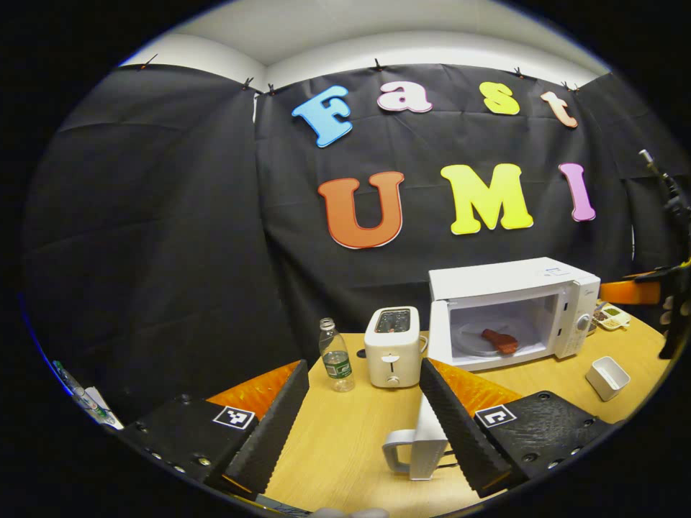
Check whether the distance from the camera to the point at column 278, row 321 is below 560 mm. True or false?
False.
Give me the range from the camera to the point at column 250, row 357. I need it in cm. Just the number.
71.5
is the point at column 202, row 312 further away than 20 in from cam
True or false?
True.
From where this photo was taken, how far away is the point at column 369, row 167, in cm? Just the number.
77.4
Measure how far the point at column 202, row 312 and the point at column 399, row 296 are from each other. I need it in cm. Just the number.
67.4
